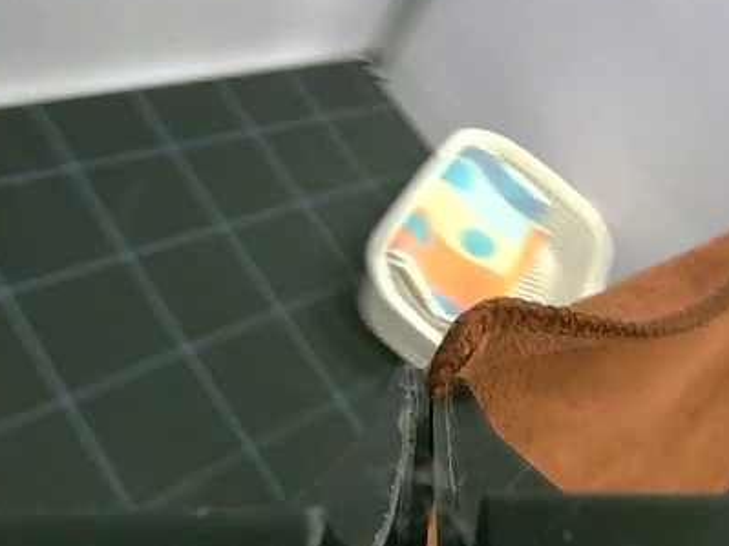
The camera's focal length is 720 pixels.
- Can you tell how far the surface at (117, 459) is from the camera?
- 58.4 centimeters
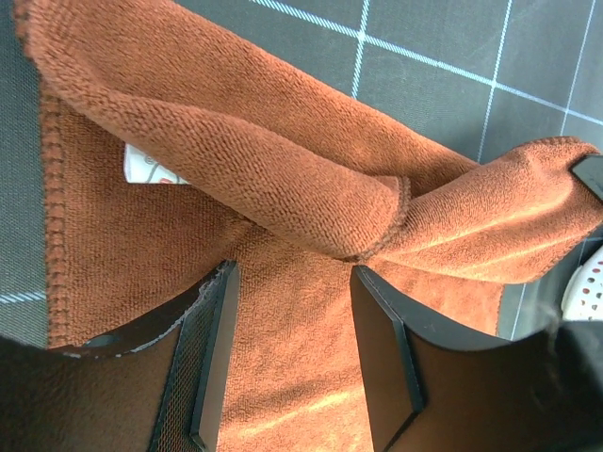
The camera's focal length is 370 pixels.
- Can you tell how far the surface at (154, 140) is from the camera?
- 10.5 centimeters
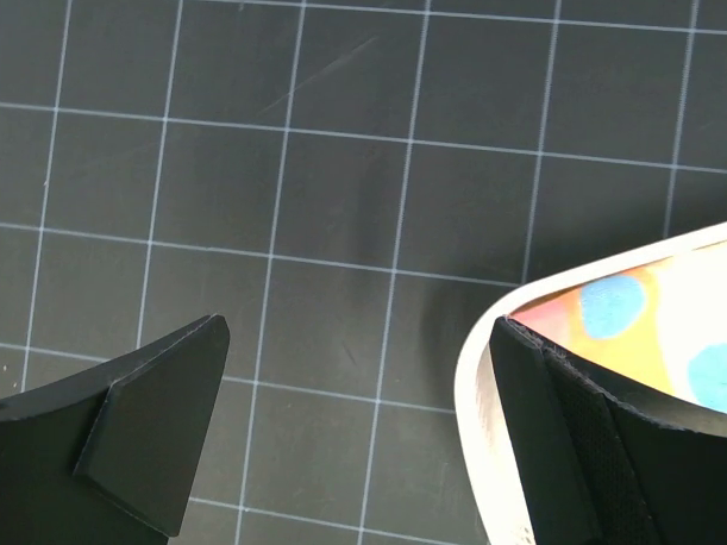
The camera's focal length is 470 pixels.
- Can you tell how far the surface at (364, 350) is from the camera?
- 38.6 centimeters
